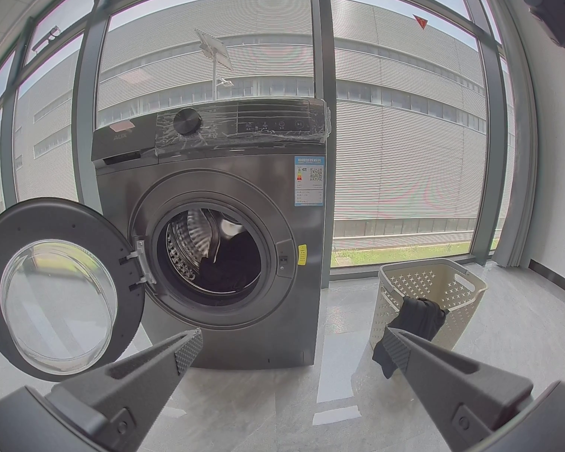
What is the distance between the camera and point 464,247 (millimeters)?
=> 1277 mm
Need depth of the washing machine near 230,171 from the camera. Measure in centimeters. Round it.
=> 40 cm
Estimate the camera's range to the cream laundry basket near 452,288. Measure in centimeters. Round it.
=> 61 cm
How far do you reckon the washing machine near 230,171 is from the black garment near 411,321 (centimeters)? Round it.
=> 59 cm
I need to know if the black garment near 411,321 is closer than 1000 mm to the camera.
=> Yes
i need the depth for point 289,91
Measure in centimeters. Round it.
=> 91 cm
